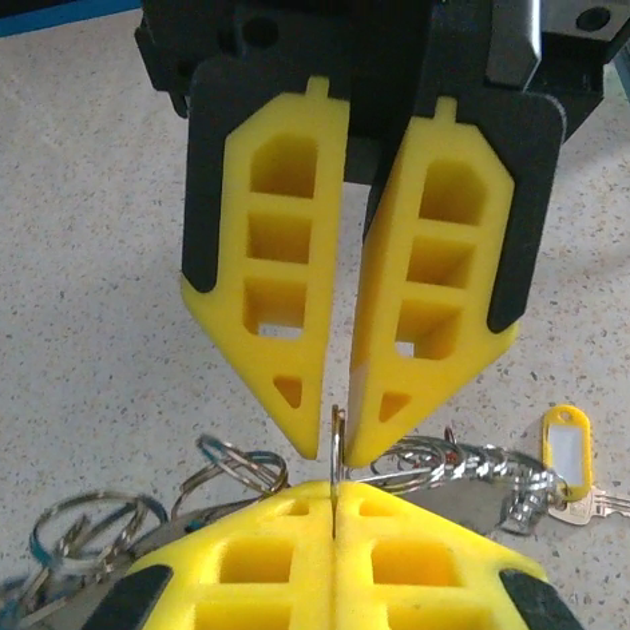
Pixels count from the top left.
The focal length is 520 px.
Does the yellow key lie left or right of the jaws?
Right

Going 8 inches along the direction the fingers point: short of the yellow key still? Write 1 for yes and 0 for no.
0

